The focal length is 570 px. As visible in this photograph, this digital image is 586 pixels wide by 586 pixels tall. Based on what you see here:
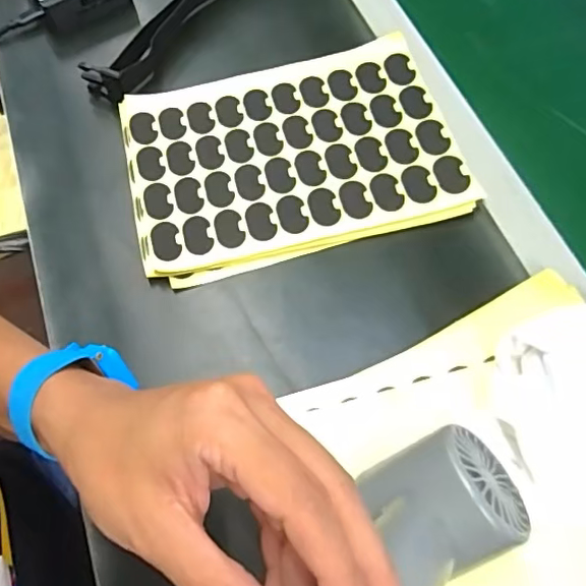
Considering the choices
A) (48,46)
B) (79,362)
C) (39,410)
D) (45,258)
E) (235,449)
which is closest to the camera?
(235,449)

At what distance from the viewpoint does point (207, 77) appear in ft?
1.41

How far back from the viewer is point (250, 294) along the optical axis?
0.39m

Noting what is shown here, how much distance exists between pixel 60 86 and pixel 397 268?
1.022ft

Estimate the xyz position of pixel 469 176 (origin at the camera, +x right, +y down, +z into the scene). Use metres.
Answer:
(0.115, -0.081, 0.396)

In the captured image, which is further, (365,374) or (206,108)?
(206,108)

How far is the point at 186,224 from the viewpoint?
384 millimetres

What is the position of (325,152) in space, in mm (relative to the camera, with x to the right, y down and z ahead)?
(21, -103, 409)

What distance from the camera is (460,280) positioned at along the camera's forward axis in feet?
1.28

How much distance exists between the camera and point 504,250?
0.39 meters

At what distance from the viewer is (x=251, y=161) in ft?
1.33

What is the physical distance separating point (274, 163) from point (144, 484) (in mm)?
266

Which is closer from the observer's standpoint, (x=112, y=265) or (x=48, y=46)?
(x=112, y=265)

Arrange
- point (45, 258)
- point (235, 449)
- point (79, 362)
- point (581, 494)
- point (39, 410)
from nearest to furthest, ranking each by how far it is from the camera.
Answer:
point (235, 449) → point (39, 410) → point (79, 362) → point (581, 494) → point (45, 258)

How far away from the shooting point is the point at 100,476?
0.20 metres

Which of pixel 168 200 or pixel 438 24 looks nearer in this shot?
pixel 168 200

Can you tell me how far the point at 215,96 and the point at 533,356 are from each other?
0.28 meters

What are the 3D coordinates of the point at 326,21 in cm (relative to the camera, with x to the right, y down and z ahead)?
(2.6, -22.2, 45.1)

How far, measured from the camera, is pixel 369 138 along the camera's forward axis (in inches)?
16.31

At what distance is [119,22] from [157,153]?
0.16 meters

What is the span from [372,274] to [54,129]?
274 mm

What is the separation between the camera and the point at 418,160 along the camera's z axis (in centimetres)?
40.6
